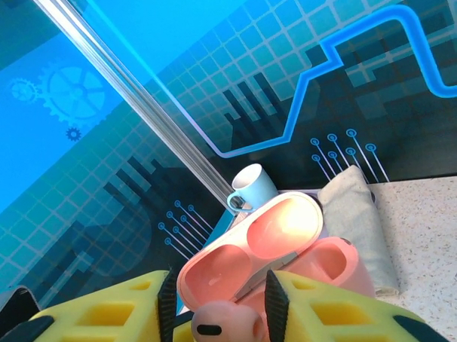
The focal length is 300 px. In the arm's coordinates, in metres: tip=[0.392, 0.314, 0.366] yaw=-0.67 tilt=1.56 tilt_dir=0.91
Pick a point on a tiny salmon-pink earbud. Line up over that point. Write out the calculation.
Tiny salmon-pink earbud: at (228, 328)
Where the gripper would land: (233, 297)
Error right in the image: about -0.004 m
Error up in the image: about -0.008 m
Image right, in the arm's axes = (cos(yaw), sin(yaw)) = (cos(-0.67), sin(-0.67)) = (0.784, -0.621)
Image up, in the arm's axes = (-sin(yaw), cos(yaw)) = (0.621, 0.784)
Move = error right * image right + error up * image up = -0.004 * (0.784, -0.621) + (-0.008) * (0.621, 0.784) = (-0.008, -0.004) m
Target = tip + move = (0.392, 0.314) + (-0.008, -0.004) = (0.384, 0.310) m
Length of the move = sqrt((-0.008)^2 + (-0.004)^2) = 0.009 m
Lined up before the move (within 0.02 m)? 0.009 < 0.02, so yes
